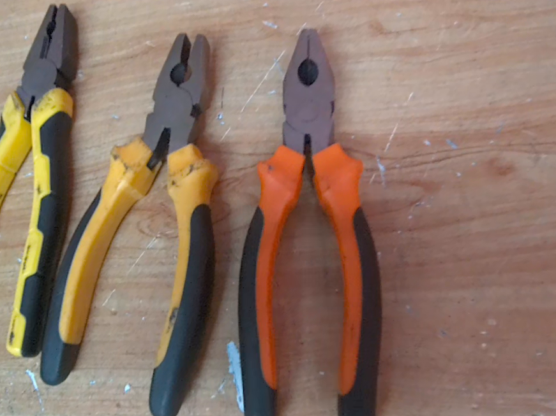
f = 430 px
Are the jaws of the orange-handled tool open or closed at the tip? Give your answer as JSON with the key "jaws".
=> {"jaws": "closed"}
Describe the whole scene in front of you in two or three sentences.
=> Three pairs of pliers lie side by side on a scuffed, wood-grain surface, with their metal heads pointing toward the top of the view. The two on the left have yellow and black handles, and the one on the right has orange and black handles. The left-most pair is partly cut off by the edge of the view, and the right side of the surface is clear of tools.
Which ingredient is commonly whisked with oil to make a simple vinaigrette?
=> Vinegar
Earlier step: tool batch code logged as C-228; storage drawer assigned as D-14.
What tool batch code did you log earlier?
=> C-228
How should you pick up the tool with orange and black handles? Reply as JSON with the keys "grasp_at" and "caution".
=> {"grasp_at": "one of the handles, or the metal head near the pivot", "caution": "the two handles can swing about the pivot, so grip firmly and lift slowly"}
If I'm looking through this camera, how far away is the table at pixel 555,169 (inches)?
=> Approximately 7.5 inches.
